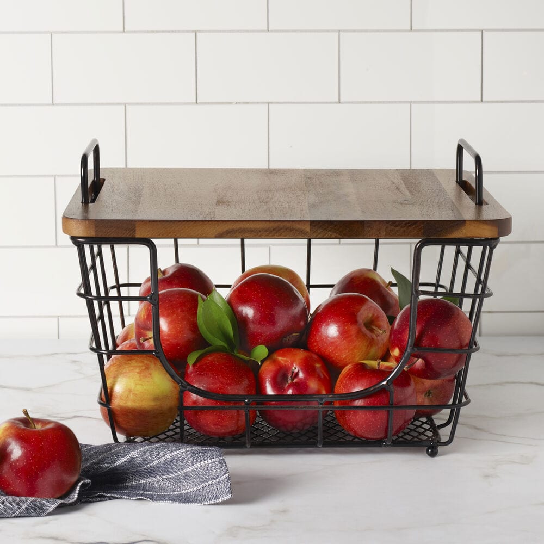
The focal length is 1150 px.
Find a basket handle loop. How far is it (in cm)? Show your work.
Pixel: (477, 167)
Edge pixels: (461, 138), (481, 205)
Size in pixels = √((481 − 461)² + (205 − 138)²) = 70 px
True size ≈ 6.7 cm
Distance from the camera = focal length × true size ÷ size in pixels = 1150 × 6.7 ÷ 70 = 110.1 cm
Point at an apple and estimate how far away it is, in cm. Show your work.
Pixel: (294, 383)
Edge pixels: (287, 431), (297, 347)
Size in pixels = √((297 − 287)² + (431 − 347)²) = 85 px
True size ≈ 7.7 cm
Distance from the camera = focal length × true size ÷ size in pixels = 1150 × 7.7 ÷ 85 = 104.2 cm
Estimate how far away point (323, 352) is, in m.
1.075
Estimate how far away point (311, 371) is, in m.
1.051
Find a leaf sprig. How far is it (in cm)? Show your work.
Pixel: (221, 330)
Edge pixels: (198, 297), (258, 363)
Size in pixels = √((258 − 198)² + (363 − 297)²) = 89 px
True size ≈ 8.1 cm
Distance from the camera = focal length × true size ÷ size in pixels = 1150 × 8.1 ÷ 89 = 104.7 cm
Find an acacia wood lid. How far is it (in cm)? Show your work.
Pixel: (284, 204)
Edge pixels: (68, 204), (509, 217)
Size in pixels = √((509 − 68)² + (217 − 204)²) = 441 px
True size ≈ 40.2 cm
Distance from the camera = focal length × true size ÷ size in pixels = 1150 × 40.2 ÷ 441 = 104.8 cm
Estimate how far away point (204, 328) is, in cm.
104.7
